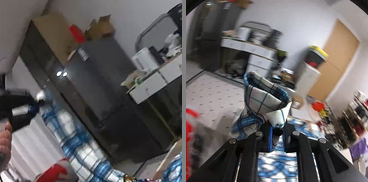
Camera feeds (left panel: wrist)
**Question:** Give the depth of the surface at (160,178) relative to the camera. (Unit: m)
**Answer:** approximately 0.54 meters

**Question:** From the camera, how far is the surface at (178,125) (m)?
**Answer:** approximately 1.86 meters

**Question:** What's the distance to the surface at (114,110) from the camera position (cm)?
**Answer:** approximately 216 centimeters

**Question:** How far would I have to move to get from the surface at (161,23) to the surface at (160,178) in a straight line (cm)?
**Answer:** approximately 170 centimeters

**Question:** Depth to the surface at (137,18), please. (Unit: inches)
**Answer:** approximately 84 inches

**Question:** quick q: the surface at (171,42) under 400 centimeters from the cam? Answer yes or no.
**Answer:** yes

